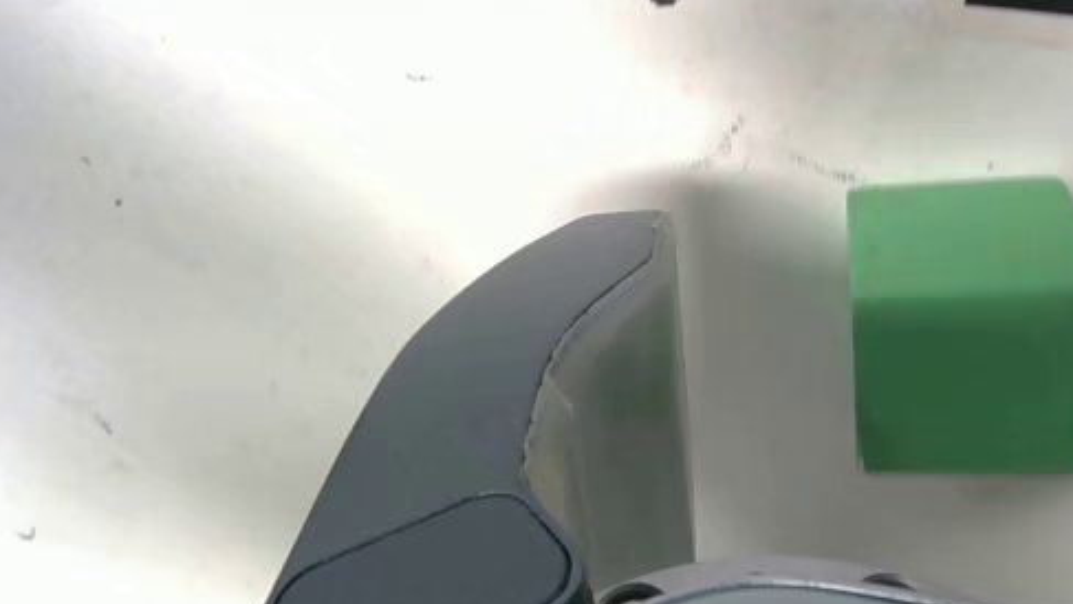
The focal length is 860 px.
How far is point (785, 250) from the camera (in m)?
0.180
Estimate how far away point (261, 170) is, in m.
0.189
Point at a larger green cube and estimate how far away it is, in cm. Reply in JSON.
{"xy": [981, 281], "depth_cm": 13.7}
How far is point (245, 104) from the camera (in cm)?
18.0
